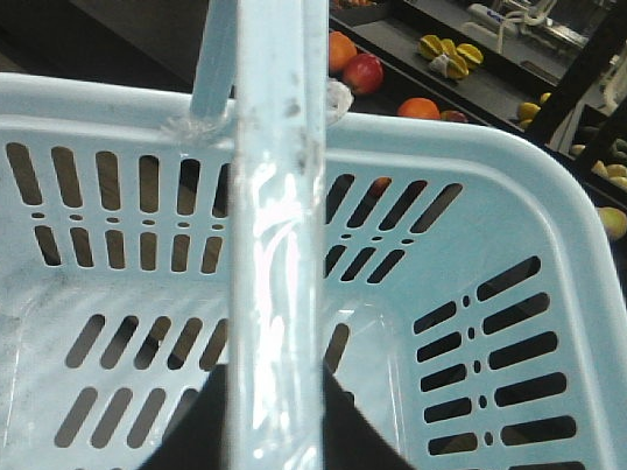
Query: Would the red apple at (364, 70) make it through a 14cm-wide passage? Return a boolean.
Result: true
